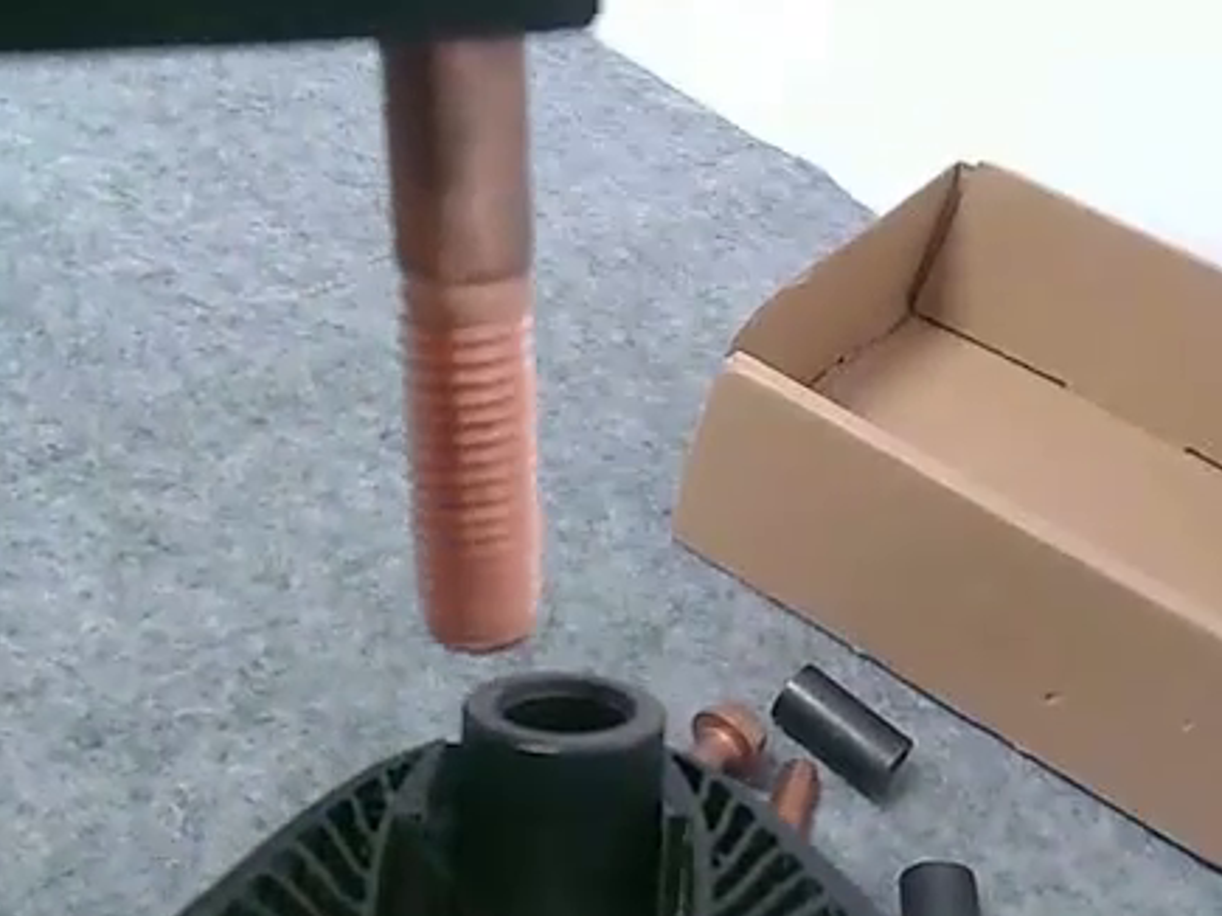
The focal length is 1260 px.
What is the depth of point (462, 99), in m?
0.099
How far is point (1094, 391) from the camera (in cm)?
47.3
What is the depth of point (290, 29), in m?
0.093
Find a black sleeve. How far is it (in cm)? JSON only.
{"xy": [554, 894], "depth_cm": 12.1}
